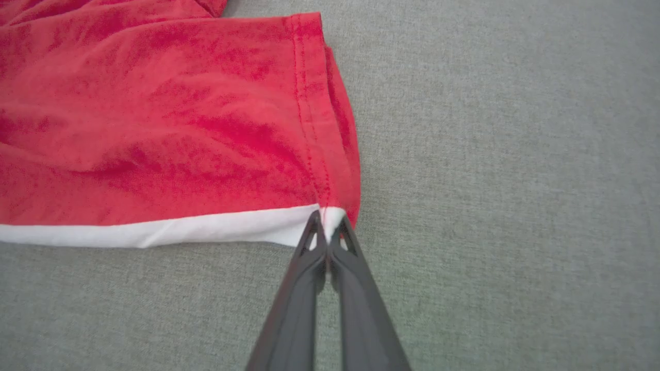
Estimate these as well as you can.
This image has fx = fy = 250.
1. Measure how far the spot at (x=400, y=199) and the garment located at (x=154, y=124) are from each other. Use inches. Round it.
Estimated: 6 in.
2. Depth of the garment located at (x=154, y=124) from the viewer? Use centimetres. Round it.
14 cm or so.
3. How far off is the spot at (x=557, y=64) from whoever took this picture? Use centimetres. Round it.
Approximately 17 cm.
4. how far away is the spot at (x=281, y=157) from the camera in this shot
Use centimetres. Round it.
It's roughly 13 cm from the lens.
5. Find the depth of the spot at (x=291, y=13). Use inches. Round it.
I'd estimate 7 in.
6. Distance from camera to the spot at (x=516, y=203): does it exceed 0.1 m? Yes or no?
Yes
